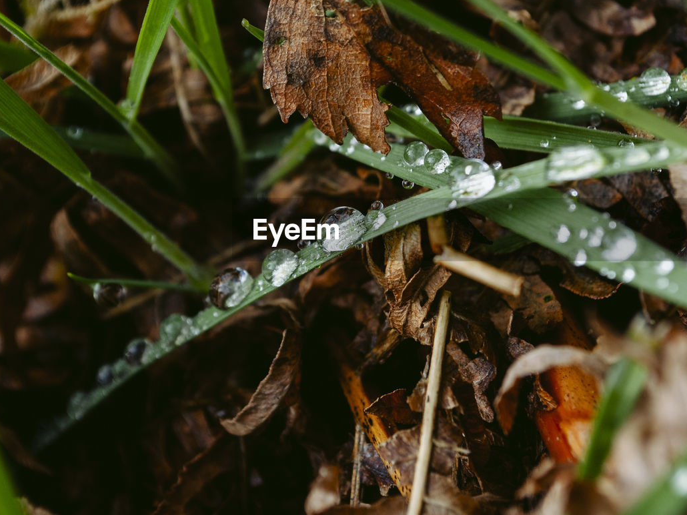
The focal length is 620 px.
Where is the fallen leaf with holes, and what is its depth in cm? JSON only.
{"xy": [360, 62], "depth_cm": 7.3}
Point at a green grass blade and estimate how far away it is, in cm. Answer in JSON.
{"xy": [85, 89], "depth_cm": 7.4}
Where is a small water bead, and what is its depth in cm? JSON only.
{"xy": [574, 163], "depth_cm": 6.0}
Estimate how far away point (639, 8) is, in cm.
9.1
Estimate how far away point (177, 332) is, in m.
0.081
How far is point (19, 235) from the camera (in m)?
0.095
